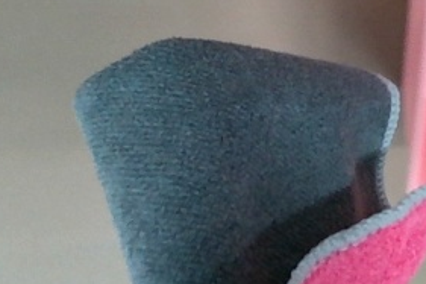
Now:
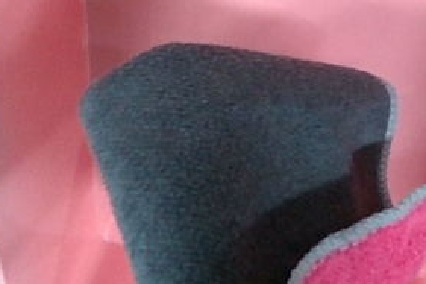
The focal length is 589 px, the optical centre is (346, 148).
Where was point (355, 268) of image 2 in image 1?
moved
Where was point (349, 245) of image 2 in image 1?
moved
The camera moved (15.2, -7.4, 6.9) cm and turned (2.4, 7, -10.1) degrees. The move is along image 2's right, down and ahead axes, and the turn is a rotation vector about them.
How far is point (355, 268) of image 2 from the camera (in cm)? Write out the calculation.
In image 1: it moved, so can't triangulate
Depth by eye ≈ 15.2 cm
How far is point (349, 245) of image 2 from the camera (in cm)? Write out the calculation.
In image 1: it moved, so can't triangulate
Depth by eye ≈ 15.0 cm
